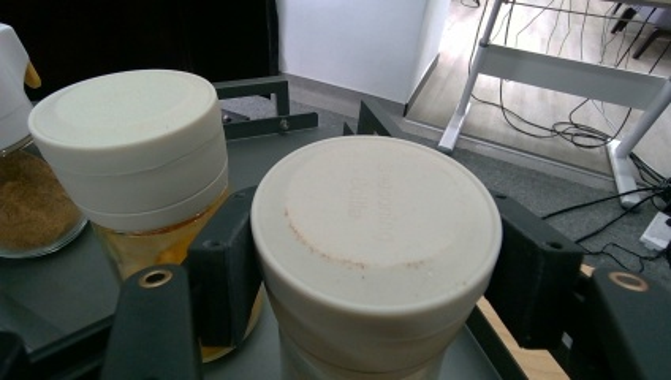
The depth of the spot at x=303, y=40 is 77 inches.
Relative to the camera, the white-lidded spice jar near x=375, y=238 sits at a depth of 3 inches.
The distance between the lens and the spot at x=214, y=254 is 3 inches.
